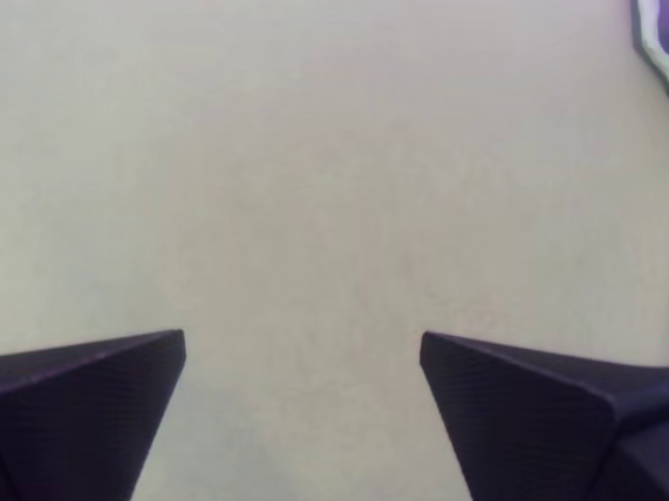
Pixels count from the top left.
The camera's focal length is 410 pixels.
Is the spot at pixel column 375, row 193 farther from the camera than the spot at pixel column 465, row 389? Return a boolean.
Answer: true
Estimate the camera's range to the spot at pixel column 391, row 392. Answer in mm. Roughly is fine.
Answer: 307
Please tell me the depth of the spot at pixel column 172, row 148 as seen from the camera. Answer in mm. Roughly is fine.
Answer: 259
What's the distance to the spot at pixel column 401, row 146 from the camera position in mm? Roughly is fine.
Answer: 305
